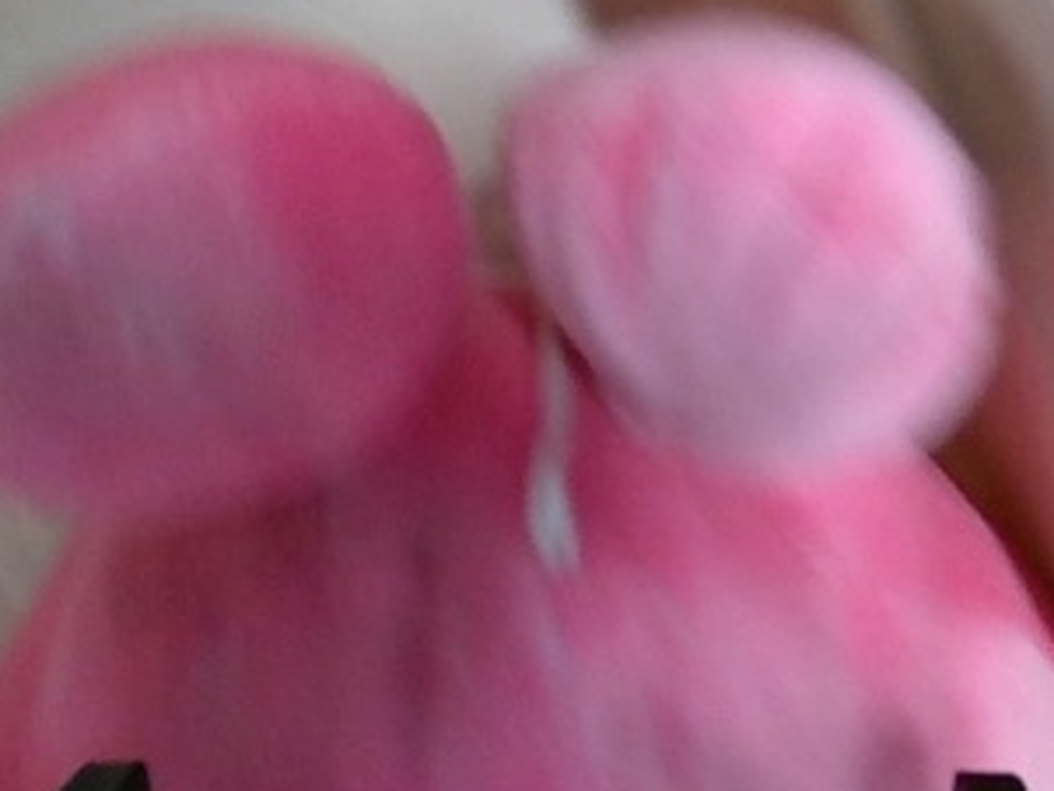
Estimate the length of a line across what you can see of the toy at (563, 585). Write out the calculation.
Real span ≈ 13.8 cm
Endpoints: (38, 596), (1015, 576)
Span in pixels = √((1015 − 38)² + (596 − 576)²) = 977 px
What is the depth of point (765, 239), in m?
0.163
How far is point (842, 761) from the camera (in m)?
0.170
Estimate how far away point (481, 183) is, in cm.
26.1
